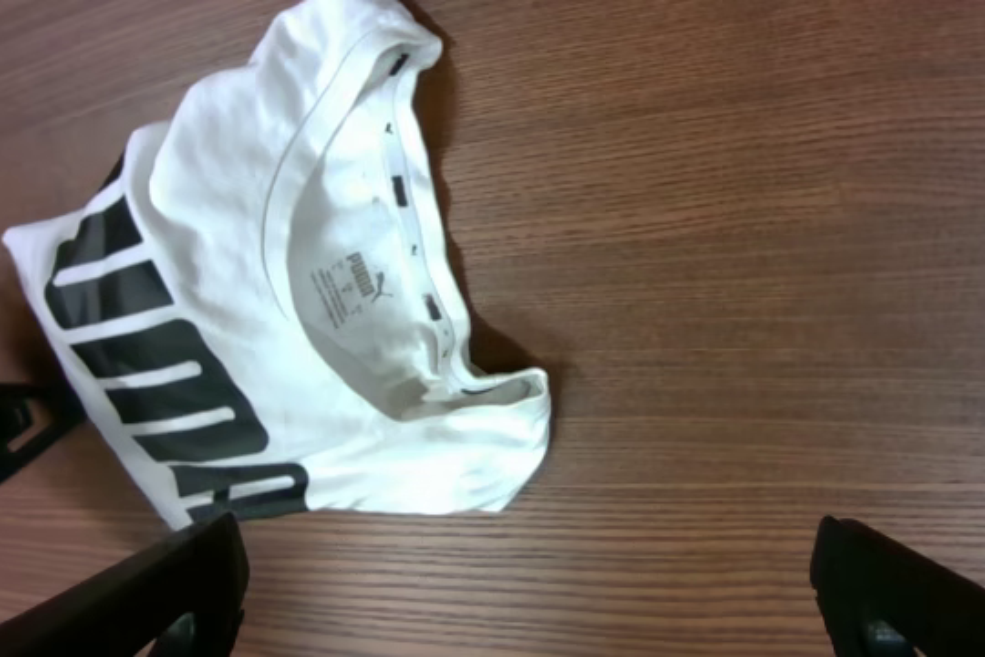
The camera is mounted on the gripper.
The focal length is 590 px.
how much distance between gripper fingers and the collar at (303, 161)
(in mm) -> 218mm
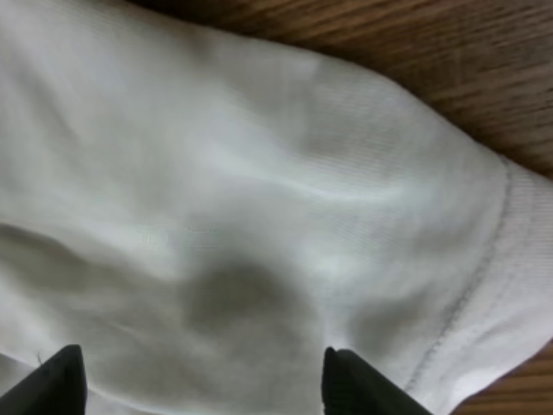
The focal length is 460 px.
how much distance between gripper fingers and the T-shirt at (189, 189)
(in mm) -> 38mm
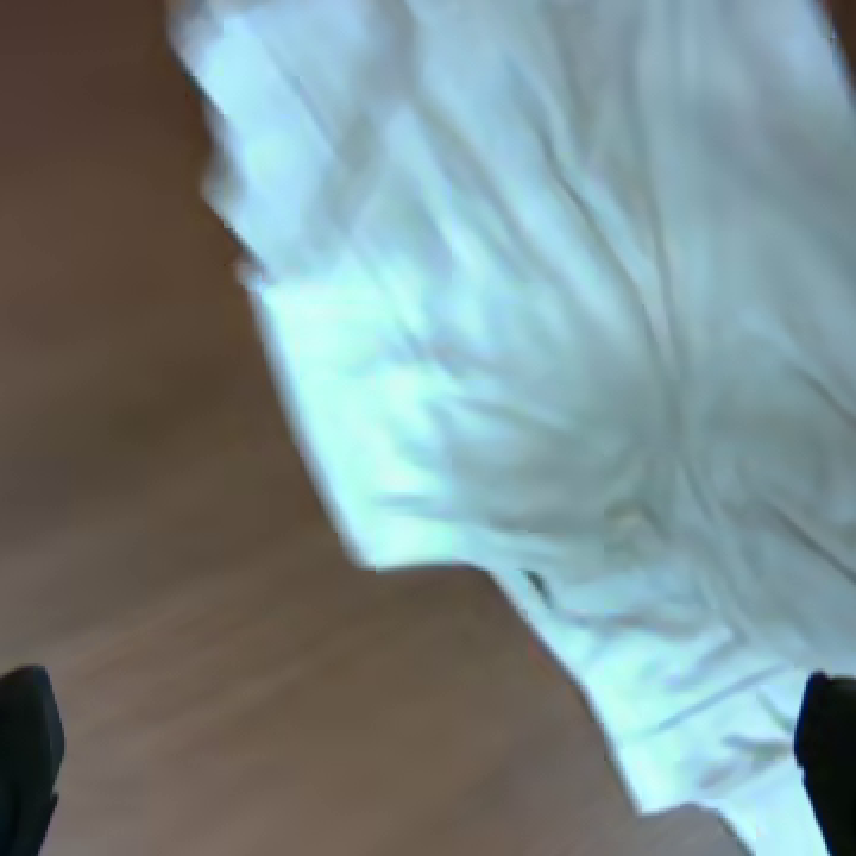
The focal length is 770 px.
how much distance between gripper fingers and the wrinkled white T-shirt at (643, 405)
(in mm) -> 145mm
